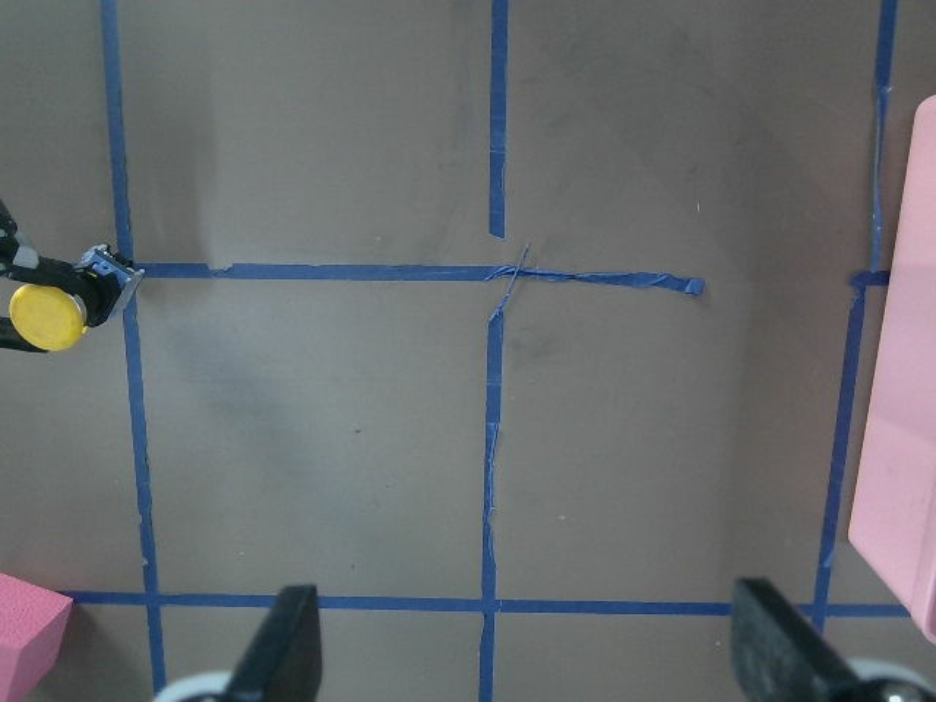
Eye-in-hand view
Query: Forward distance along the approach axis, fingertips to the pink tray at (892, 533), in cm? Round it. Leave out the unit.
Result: 25
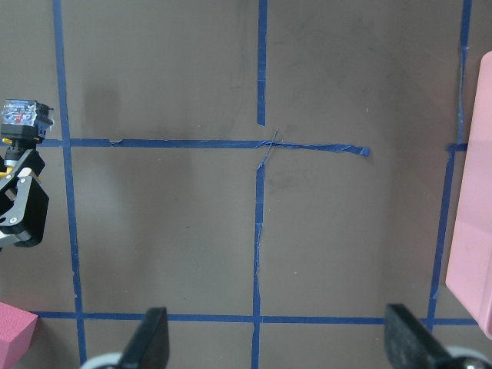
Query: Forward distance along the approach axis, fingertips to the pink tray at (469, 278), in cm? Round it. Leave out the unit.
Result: 25
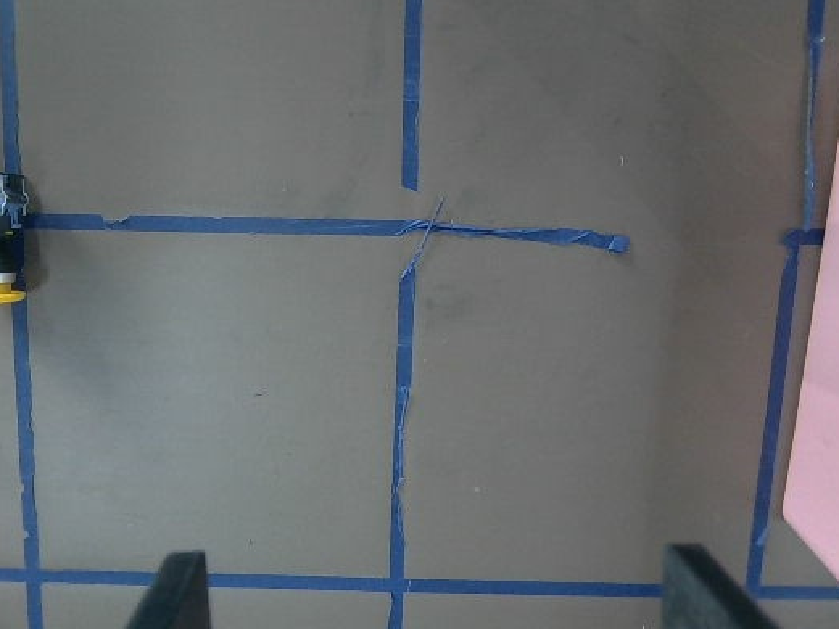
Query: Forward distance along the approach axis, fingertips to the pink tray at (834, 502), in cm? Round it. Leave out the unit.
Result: 26
